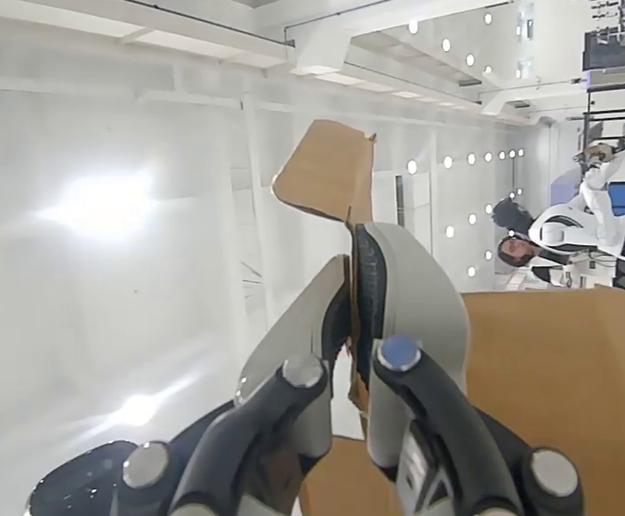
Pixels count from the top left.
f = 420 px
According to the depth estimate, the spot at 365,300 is 0.11 metres from the camera.
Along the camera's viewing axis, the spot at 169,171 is 3.99 metres out.
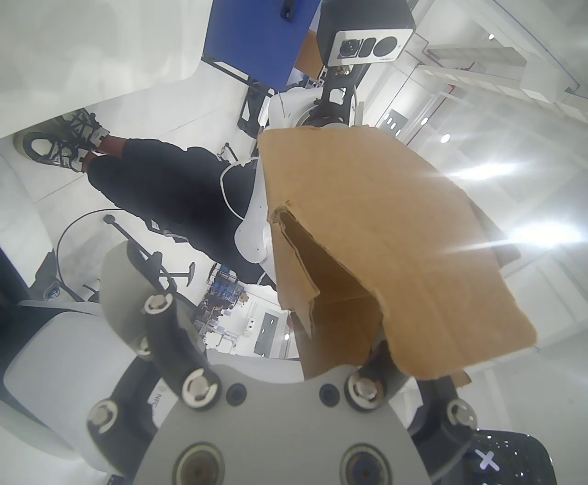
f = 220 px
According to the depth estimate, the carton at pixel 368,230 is 0.08 metres from the camera.
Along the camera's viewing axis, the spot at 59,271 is 1.17 metres out.
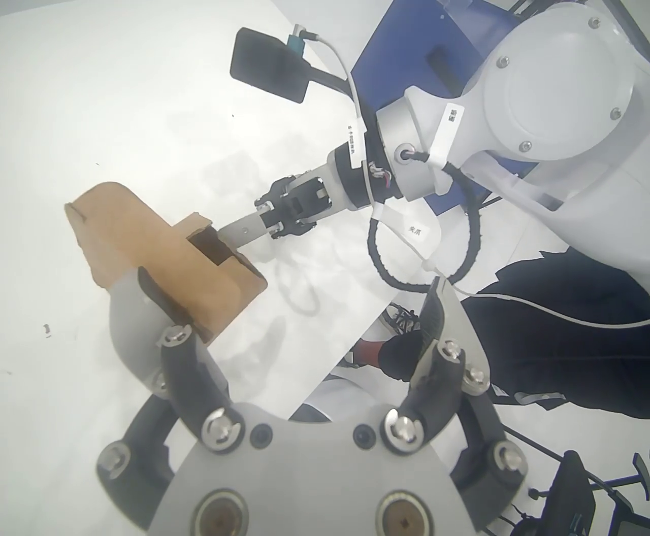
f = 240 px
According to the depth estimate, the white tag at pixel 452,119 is 0.13 metres from the camera.
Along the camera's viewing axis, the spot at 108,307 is 0.22 metres out.
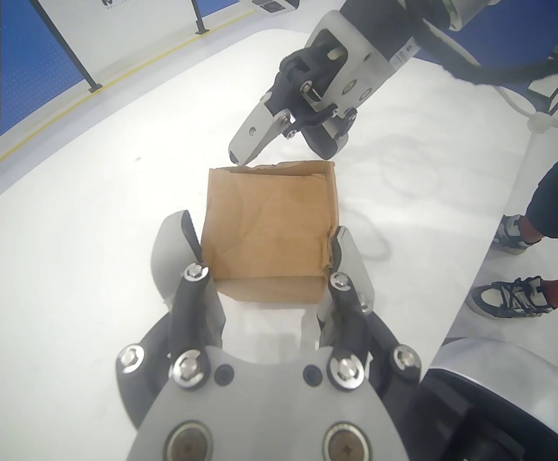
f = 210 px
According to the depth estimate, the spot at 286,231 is 0.12 metres from the camera.
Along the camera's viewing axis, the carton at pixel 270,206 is 0.13 metres out.
